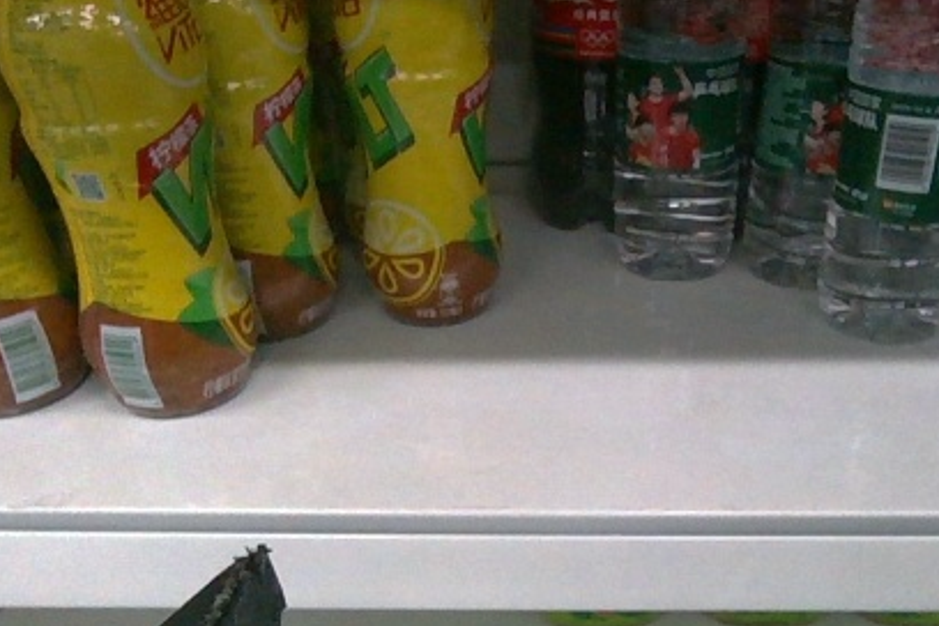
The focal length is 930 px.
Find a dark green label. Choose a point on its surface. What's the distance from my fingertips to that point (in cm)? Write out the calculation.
Where the fingertips would meet: at (647, 599), depth ≈ 10.0 cm
Dark green label: at (914, 150), depth ≈ 38.4 cm
Ahead = object depth - fingertip depth = 38.4 - 10.0 = 28.4 cm
Right of the fingertips ≈ 13.6 cm
Down from the fingertips ≈ -12.3 cm
Distance = √(ahead² + right² + down²) = √(28.4² + 13.6² + (-12.3)²) = 33.8 cm
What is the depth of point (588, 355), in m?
0.429
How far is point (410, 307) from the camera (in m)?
0.440
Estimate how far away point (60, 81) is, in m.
0.302
